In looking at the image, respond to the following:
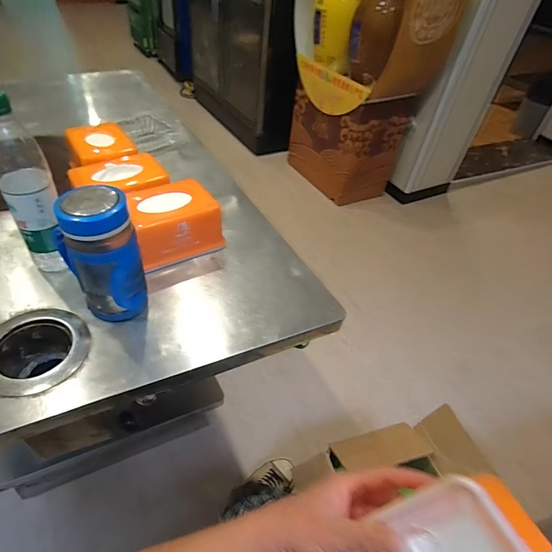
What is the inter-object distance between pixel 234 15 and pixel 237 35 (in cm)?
10.6

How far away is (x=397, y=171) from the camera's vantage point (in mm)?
2114

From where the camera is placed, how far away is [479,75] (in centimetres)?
183.1

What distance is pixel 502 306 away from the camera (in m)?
1.546

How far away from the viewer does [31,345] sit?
1.516 feet

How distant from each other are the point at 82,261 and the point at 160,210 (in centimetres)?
16.8

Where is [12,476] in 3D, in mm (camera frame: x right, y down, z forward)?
(-605, 459, 723)

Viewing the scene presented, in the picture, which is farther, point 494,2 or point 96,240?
point 494,2

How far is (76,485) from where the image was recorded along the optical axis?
878 mm

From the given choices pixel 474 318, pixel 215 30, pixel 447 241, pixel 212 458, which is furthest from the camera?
pixel 215 30

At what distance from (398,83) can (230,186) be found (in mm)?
1240

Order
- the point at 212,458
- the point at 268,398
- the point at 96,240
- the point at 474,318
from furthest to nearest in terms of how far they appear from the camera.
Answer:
the point at 474,318, the point at 268,398, the point at 212,458, the point at 96,240

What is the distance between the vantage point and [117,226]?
39.5 centimetres

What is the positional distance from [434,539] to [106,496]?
3.102 ft

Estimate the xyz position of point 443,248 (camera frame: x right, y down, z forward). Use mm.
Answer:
(768, -106, 1870)

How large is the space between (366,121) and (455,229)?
66.7cm

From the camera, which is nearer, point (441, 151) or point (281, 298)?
point (281, 298)

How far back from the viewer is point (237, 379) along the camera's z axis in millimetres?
1165

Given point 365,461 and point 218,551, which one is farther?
point 365,461

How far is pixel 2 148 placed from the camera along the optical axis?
414mm

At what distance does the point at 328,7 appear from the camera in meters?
1.885

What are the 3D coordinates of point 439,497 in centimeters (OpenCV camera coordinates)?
(11.1, 15.4, 24.9)

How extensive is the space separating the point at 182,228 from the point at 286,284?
0.563 ft
